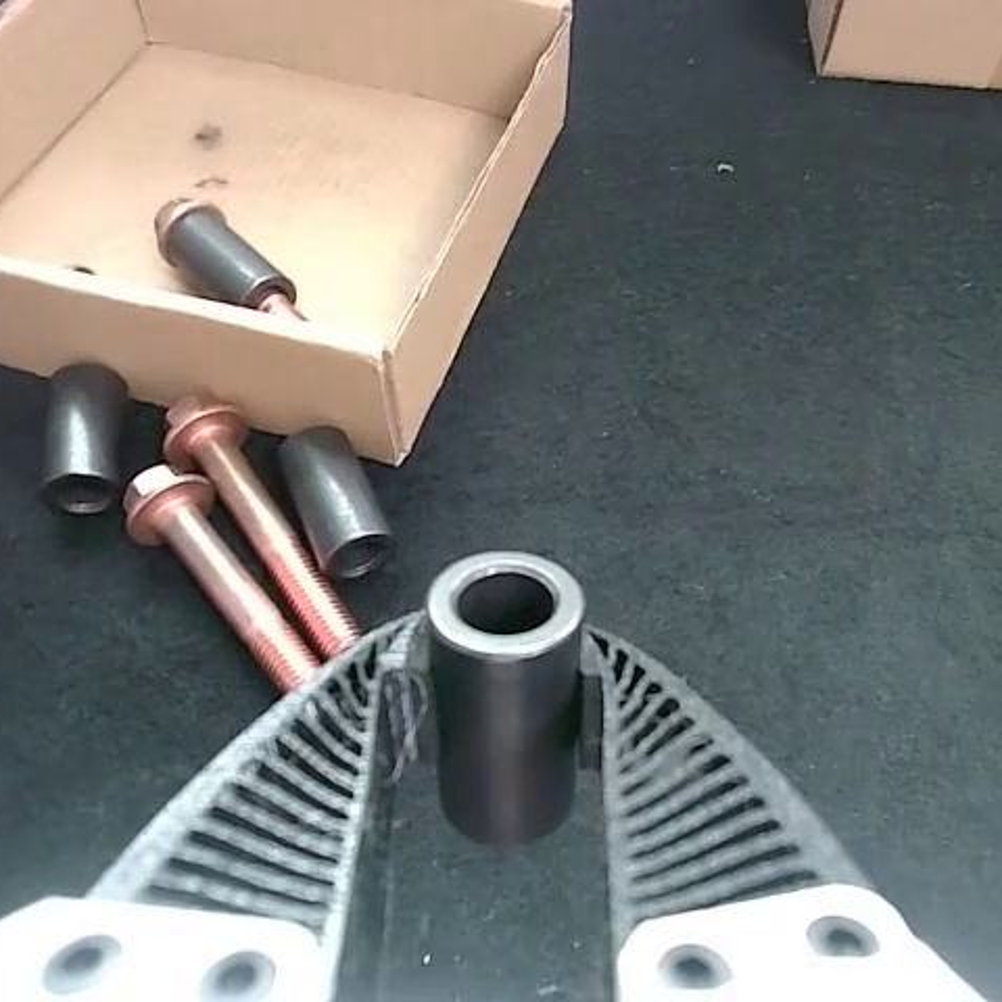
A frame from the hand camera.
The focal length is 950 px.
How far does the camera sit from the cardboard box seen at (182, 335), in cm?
21.9
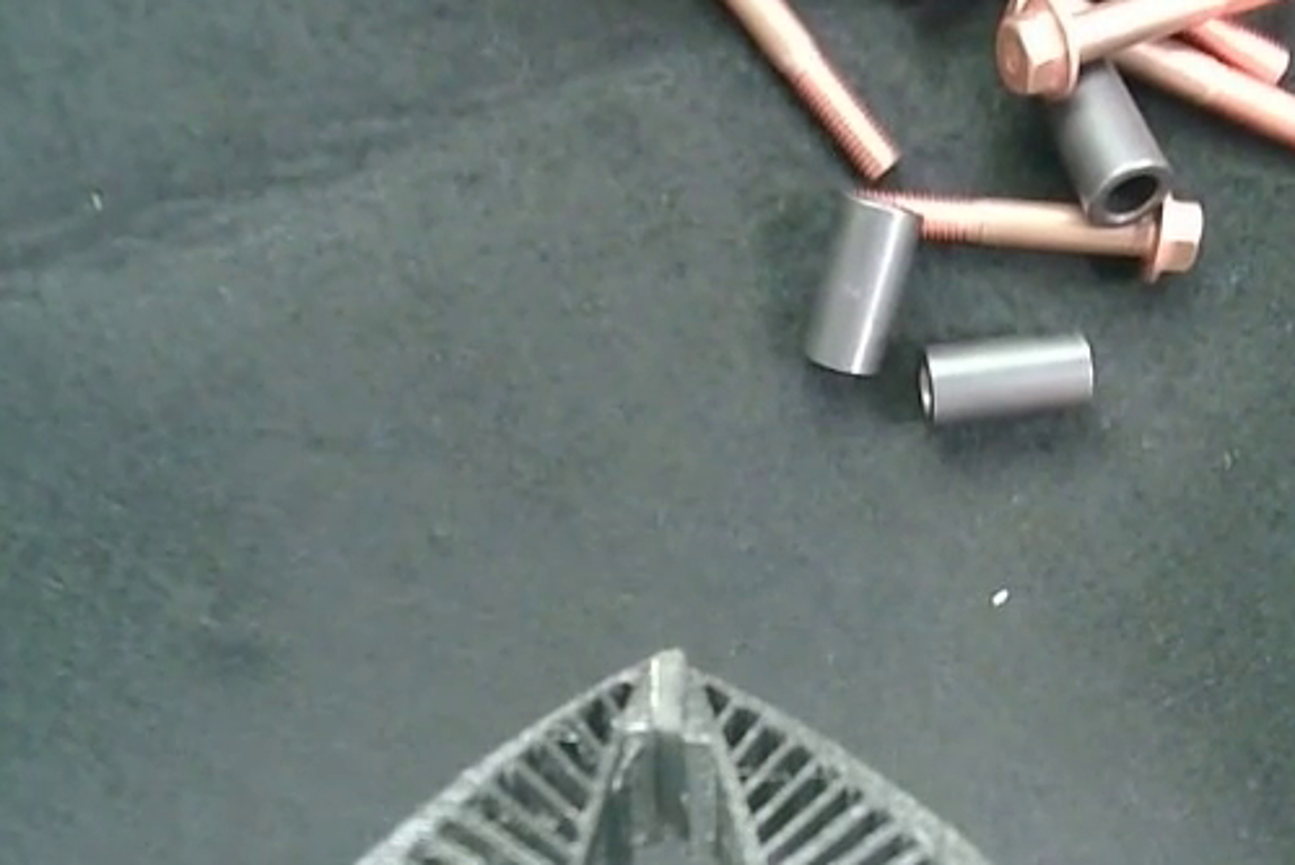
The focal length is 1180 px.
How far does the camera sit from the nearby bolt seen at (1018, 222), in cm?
24.4
